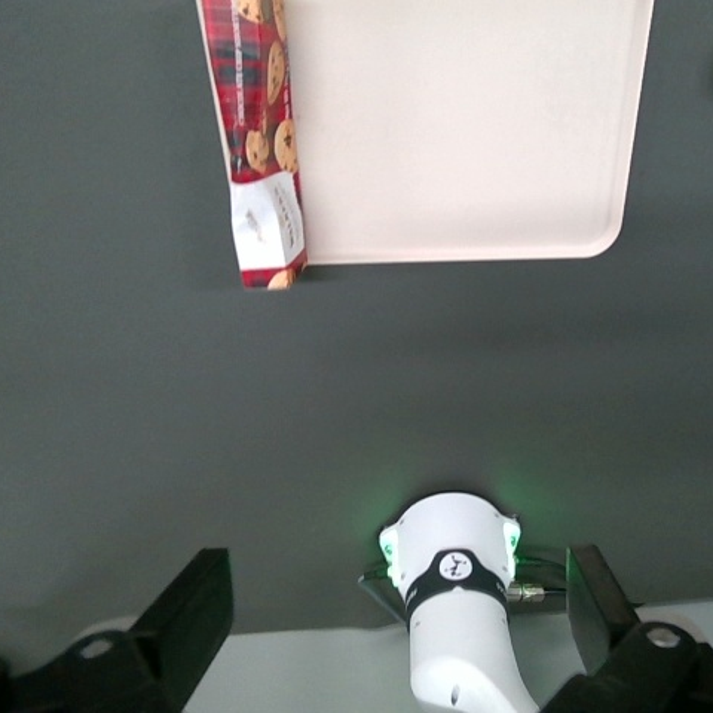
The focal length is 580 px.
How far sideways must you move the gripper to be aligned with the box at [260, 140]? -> 128 mm left
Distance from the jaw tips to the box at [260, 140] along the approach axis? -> roughly 331 mm
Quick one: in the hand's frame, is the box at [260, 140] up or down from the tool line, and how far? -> 180 mm up
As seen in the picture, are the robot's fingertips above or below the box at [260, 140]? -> below
